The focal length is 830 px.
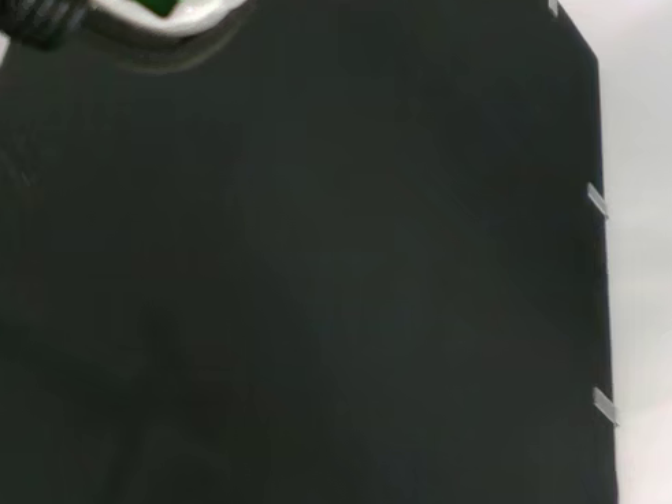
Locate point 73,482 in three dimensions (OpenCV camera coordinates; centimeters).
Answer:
(-10.9, 9.5, 34.8)

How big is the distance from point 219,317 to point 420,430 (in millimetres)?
185

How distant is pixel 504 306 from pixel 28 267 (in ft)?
1.45

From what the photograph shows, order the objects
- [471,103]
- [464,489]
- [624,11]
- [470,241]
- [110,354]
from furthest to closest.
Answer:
[624,11] > [471,103] > [470,241] > [464,489] > [110,354]

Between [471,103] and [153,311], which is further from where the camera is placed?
[471,103]

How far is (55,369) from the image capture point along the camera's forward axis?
35.5cm

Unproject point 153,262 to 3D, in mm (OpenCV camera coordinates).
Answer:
(-91, 5, 415)

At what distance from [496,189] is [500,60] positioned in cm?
17.3

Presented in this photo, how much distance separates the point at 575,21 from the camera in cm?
115.2

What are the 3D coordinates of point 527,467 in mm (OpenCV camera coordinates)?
(147, 166, 655)

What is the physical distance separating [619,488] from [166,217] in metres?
0.54

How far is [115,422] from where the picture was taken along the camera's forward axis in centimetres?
37.1

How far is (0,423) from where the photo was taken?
330mm

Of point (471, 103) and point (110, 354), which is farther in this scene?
point (471, 103)

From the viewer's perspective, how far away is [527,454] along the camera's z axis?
0.66 m

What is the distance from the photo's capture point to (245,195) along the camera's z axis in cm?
48.4

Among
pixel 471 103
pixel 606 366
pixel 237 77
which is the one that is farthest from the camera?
pixel 606 366

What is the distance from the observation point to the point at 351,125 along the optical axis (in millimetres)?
596

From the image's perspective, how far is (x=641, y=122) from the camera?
1.00 m

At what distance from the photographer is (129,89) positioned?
435 millimetres

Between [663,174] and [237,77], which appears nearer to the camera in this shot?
[237,77]

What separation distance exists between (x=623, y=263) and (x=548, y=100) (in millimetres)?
195

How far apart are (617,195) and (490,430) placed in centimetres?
44.9
